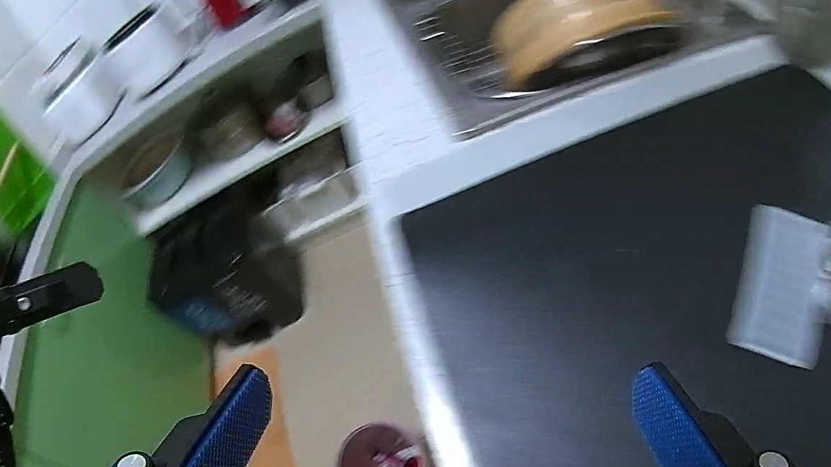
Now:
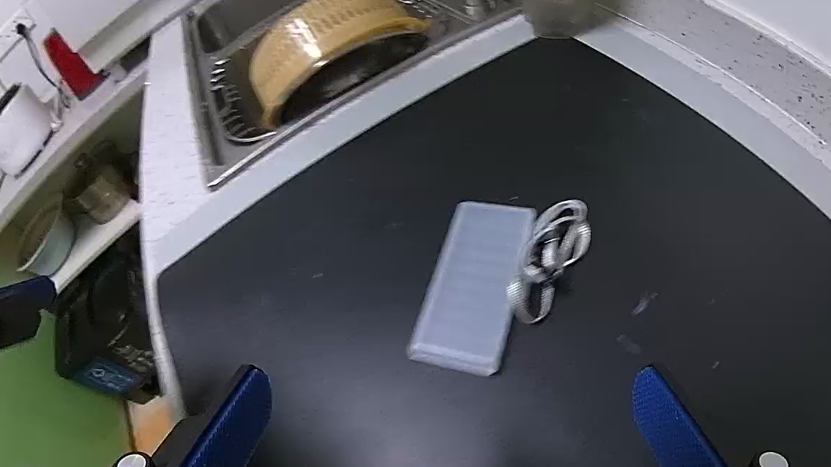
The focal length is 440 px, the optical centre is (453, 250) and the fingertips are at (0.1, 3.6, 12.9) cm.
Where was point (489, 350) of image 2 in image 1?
[790, 342]
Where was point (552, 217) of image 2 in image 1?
out of view
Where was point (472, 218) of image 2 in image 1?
[774, 221]
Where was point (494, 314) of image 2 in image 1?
[794, 310]
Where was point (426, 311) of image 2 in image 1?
[741, 299]
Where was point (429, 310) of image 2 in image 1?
[742, 299]
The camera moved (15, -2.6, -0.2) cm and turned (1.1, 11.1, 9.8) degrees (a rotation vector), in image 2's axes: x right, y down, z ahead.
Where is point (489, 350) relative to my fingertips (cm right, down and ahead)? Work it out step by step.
In image 1: (790, 342)
Lens distortion: too large to triangulate
Estimated depth: about 23.4 cm
Right of the camera: about 2.0 cm
Down from the camera: about 5.5 cm
Offset = (right, down, depth) - fingertips = (2.0, 5.5, 23.4) - (0.1, 3.6, 12.9) = (1.9, 1.9, 10.5) cm
Would closing now pinch that exact spot? no
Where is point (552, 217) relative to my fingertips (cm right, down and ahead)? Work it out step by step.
In image 1: out of view, so can't triangulate
Estimated depth: about 27.4 cm
Right of the camera = (x - centre x) * depth / focal length = (552 - 453) * 27.4 / 440 = 6.2 cm
Down from the camera = (y - centre y) * depth / focal length = (217 - 250) * 27.4 / 440 = -2.1 cm
Offset = (right, down, depth) - fingertips = (6.2, -2.1, 27.4) - (0.1, 3.6, 12.9) = (6.1, -5.7, 14.5) cm
Would closing now pinch that exact spot? no
